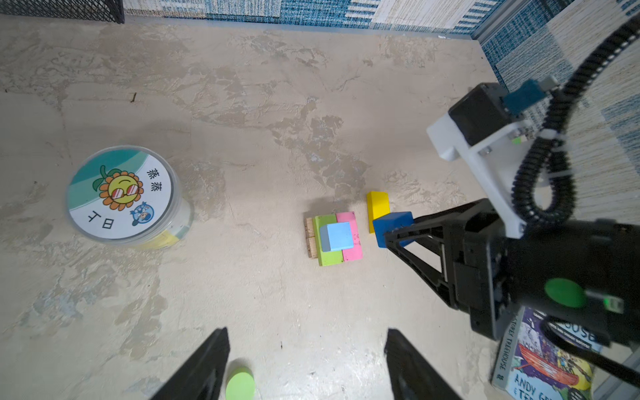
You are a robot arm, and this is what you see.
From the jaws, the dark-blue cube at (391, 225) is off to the right as seen in the photo.
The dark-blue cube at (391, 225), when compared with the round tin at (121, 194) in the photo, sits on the right.
